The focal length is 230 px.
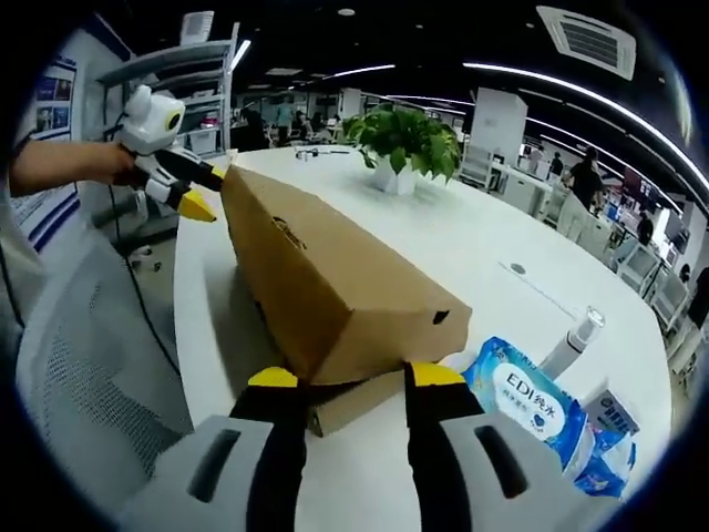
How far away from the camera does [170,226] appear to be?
1669 millimetres

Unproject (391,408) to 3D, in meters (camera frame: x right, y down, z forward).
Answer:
(0.035, 0.142, 0.192)

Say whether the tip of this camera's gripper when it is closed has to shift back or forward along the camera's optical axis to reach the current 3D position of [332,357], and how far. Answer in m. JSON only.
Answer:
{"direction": "back", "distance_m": 0.053}

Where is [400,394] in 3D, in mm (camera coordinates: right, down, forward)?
(45, 133, 204)

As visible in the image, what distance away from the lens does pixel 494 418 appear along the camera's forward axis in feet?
0.180

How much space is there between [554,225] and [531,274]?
100.71 inches

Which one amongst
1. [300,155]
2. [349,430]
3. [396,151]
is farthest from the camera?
[300,155]

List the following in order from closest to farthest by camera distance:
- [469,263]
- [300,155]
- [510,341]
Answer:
[510,341] < [469,263] < [300,155]

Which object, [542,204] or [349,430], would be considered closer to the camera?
[349,430]

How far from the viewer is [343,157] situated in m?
1.218

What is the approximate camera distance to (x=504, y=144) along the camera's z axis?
157.91 inches

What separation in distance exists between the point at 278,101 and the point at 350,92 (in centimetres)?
207.2

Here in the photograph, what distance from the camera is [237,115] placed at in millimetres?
4535

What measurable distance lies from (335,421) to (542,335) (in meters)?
0.328

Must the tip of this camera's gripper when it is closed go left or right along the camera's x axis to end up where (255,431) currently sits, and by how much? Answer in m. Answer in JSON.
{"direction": "left", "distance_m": 0.042}

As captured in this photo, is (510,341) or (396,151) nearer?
(510,341)

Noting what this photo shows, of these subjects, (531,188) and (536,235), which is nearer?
(536,235)

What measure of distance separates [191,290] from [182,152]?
204 millimetres

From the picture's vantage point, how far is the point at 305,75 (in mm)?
4944

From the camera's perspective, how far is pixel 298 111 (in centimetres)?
520.8

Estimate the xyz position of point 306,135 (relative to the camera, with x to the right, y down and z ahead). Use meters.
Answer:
(-1.210, -3.092, 5.050)

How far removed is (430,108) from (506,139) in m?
2.405

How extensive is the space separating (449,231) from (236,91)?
7208mm

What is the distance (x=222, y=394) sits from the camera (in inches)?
7.05

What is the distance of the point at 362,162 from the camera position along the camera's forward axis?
113.6 cm

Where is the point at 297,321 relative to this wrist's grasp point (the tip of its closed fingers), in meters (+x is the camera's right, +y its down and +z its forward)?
(-0.034, -0.032, -0.040)

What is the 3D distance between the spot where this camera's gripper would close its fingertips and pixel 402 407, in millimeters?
114
